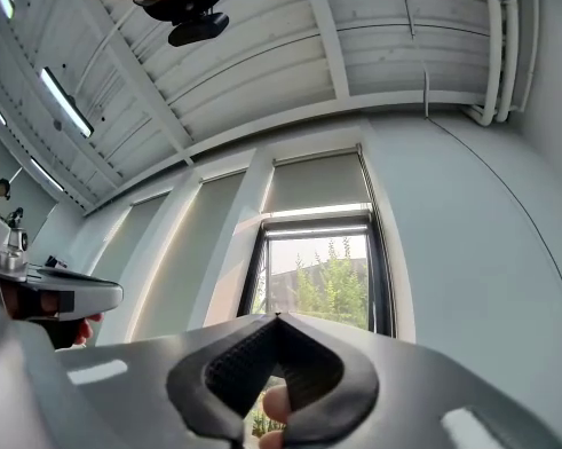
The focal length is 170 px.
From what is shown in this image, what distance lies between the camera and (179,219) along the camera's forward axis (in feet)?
4.841

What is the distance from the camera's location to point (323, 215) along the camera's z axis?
1.053 m

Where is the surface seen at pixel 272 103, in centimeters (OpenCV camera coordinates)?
(-6.7, -107.6, 137.0)

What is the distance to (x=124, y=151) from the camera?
6.355ft

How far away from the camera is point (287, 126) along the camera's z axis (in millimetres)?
1487

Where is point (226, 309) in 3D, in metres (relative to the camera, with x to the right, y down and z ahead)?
(-0.261, 0.406, 0.753)

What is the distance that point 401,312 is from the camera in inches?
20.94

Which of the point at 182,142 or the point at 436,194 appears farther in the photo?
the point at 182,142

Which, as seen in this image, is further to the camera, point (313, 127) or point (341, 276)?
point (313, 127)

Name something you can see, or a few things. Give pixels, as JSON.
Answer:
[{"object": "slatted ceiling", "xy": [255, 60]}]

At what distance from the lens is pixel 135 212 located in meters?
2.194

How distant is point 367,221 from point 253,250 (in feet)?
2.327

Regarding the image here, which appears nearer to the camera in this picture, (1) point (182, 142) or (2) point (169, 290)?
(2) point (169, 290)

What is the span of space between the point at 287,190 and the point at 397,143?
795mm

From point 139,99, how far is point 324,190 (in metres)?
1.963

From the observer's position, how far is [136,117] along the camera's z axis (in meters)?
1.528

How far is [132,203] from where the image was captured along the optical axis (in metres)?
2.395

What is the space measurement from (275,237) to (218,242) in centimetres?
46.8
